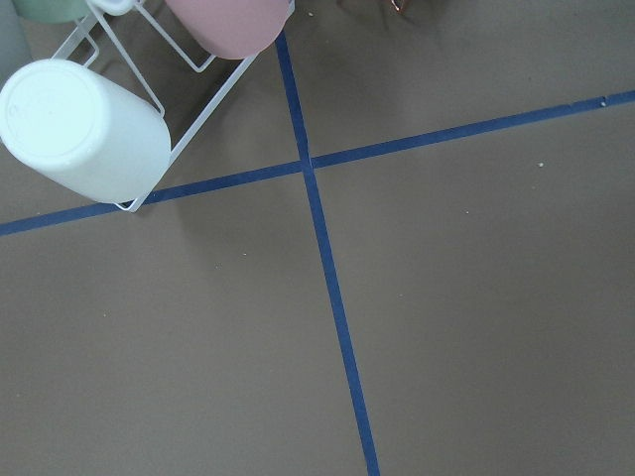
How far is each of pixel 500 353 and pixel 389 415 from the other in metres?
0.11

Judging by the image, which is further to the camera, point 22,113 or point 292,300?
point 292,300

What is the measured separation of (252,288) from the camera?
0.39 meters

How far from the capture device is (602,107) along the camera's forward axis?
1.303 ft

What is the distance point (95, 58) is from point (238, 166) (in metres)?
0.15

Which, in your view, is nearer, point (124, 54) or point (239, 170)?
point (124, 54)

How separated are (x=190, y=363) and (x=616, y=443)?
0.36 m

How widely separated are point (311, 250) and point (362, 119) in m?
0.12

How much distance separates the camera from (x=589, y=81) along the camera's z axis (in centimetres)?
39.8

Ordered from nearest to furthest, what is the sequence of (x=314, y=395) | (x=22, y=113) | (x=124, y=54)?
(x=22, y=113) → (x=124, y=54) → (x=314, y=395)

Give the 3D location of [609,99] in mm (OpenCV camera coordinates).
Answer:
(252, -122, 397)

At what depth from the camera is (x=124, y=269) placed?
1.259ft

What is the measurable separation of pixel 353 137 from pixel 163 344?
0.772 feet

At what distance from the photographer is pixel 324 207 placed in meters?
0.39

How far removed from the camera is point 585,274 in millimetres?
391

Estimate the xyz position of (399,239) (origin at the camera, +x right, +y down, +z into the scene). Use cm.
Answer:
(6.9, -0.1, 39.0)

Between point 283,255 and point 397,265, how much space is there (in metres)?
0.10

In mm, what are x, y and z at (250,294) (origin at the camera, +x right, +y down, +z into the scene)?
(-56, 44, 385)

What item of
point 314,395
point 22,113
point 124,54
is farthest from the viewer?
point 314,395

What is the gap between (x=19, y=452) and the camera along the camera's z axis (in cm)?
37.6

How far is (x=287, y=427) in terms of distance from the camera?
1.250ft

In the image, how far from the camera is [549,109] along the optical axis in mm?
396
